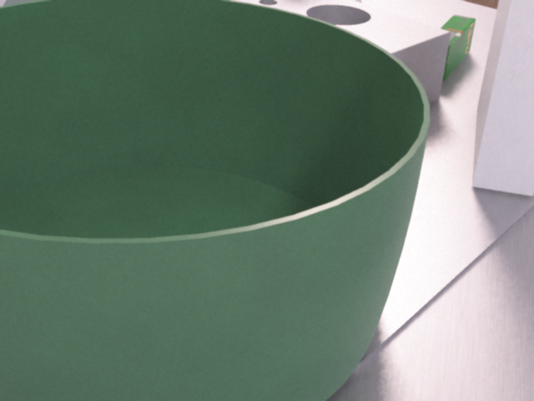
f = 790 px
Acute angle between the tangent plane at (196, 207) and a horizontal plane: 0°
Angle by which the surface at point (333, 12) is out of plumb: 0°
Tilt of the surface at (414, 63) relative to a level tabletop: 90°
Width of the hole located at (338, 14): 3.8 cm
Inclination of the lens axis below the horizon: 31°
